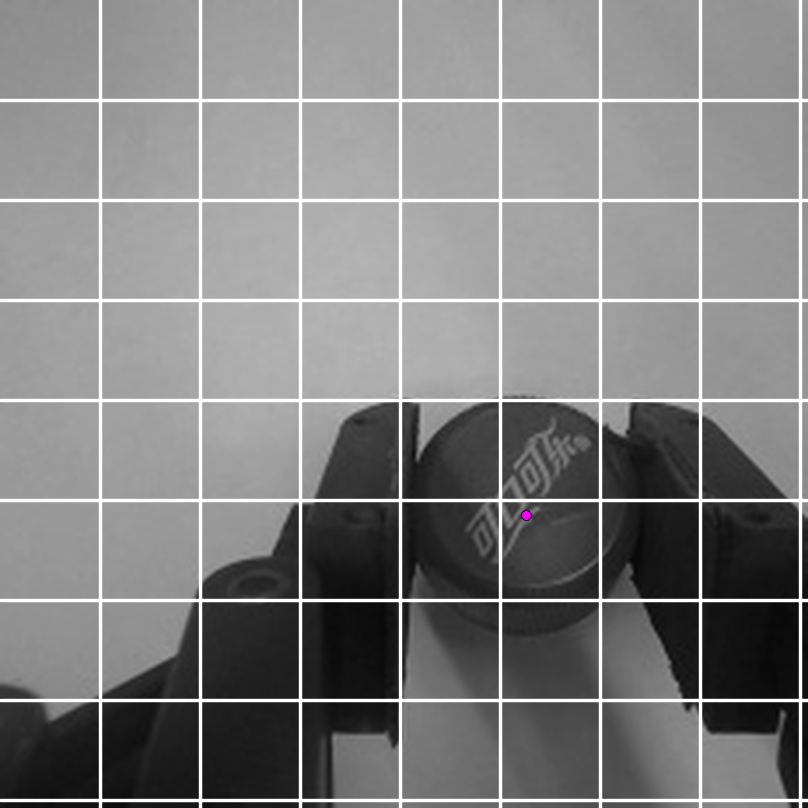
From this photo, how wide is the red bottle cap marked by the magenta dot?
2.5 centimeters.

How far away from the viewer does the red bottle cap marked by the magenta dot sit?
8.2 centimeters.

